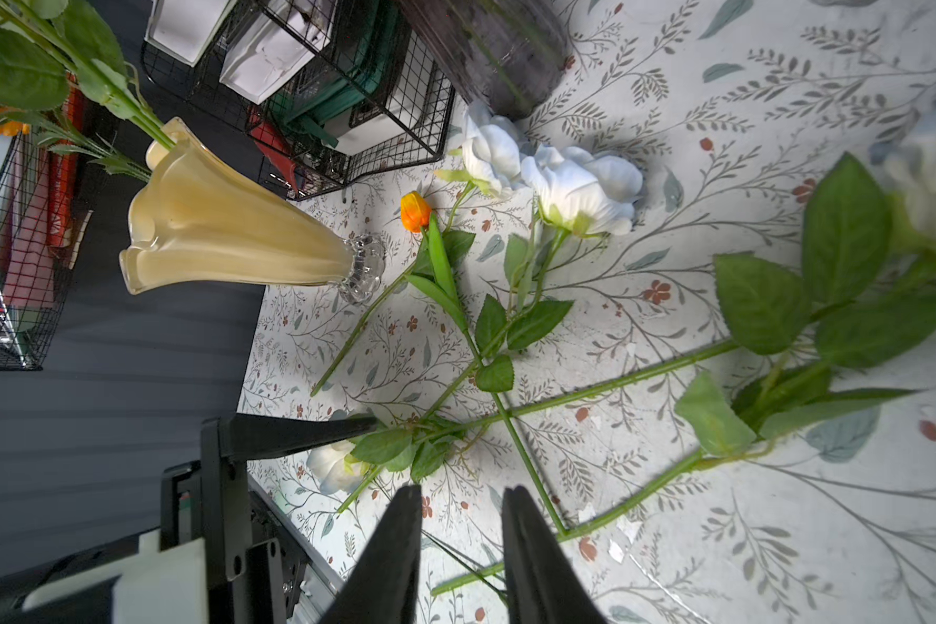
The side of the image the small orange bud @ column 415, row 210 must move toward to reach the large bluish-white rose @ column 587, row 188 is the right.
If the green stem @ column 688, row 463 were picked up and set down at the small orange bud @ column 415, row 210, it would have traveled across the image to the left.
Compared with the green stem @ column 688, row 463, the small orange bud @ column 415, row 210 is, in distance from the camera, farther.
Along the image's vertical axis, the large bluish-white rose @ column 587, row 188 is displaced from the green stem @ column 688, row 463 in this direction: up.
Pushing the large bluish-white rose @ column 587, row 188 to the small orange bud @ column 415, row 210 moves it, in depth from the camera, farther
